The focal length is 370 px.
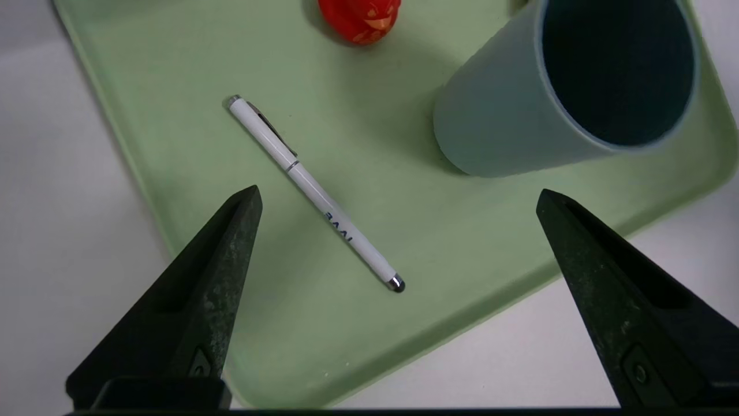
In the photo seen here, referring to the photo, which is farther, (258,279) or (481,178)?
(481,178)

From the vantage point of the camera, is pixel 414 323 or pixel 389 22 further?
pixel 414 323

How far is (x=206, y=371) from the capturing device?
0.252 feet

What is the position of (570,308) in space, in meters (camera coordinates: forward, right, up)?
(0.244, 0.133, -0.065)

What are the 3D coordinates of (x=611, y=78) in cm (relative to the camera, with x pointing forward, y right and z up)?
(16.4, 10.8, 5.9)

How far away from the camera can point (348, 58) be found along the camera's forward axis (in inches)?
8.52

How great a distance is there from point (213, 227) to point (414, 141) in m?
0.150

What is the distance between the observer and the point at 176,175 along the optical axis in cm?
19.2

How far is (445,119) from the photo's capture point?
20.0 centimetres

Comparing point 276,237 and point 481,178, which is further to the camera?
point 481,178

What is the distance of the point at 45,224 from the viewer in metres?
0.180

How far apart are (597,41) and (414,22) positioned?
105 mm

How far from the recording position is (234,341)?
0.635 feet

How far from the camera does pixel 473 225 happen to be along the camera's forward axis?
0.229 meters

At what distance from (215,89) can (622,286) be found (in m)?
0.199

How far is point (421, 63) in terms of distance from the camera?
22.7 cm

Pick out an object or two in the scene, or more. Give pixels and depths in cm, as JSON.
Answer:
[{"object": "white pen", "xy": [314, 190], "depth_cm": 20.4}]

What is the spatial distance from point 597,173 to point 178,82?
266 mm
